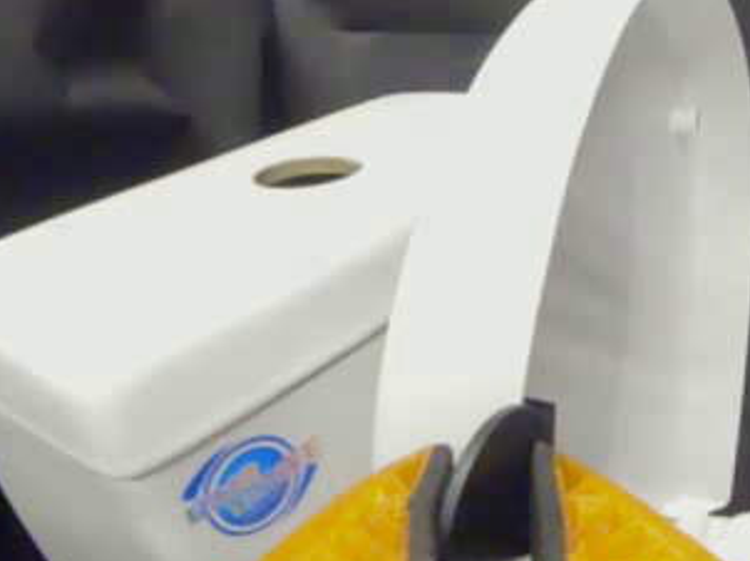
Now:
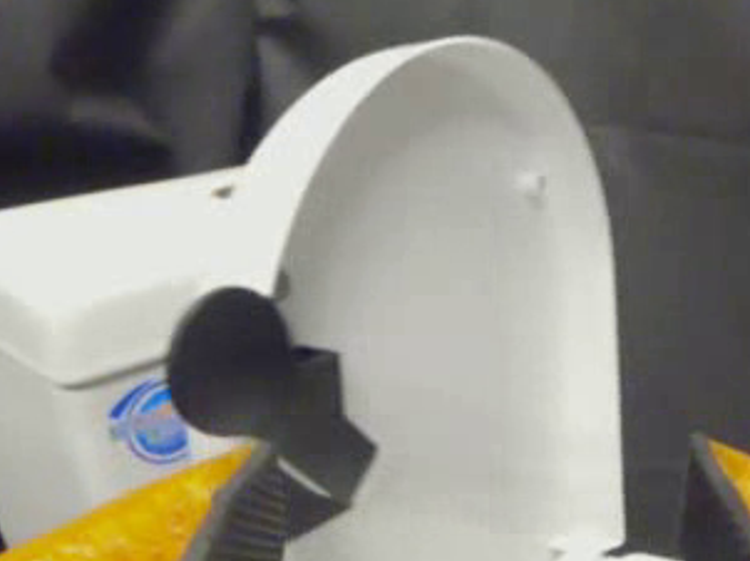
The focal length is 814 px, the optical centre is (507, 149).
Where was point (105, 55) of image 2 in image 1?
[99, 22]
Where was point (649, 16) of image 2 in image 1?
out of view
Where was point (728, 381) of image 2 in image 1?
out of view
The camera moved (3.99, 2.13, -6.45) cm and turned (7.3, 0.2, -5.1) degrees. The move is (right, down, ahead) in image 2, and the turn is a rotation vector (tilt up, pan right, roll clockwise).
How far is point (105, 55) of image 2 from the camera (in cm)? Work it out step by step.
Match in image 1: (99, 22)
Lens distortion: too large to triangulate
Estimated depth ~ 49.4 cm
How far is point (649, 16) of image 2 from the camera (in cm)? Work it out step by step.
Match in image 1: out of view, so can't triangulate
Estimated depth ~ 66.4 cm
